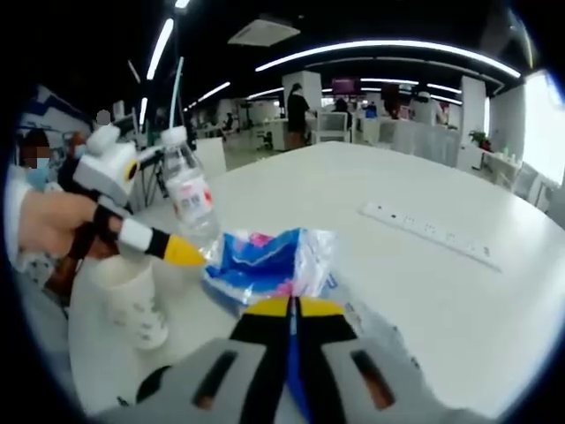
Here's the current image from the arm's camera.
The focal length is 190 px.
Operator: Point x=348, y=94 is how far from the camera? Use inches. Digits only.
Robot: 106.2
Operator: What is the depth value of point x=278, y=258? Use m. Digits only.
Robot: 0.161
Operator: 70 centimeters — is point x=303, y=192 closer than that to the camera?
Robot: Yes.
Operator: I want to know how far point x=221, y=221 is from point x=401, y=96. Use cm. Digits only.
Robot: 321.7
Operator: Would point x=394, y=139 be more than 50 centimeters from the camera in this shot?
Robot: Yes.
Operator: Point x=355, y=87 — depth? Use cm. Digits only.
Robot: 255.3
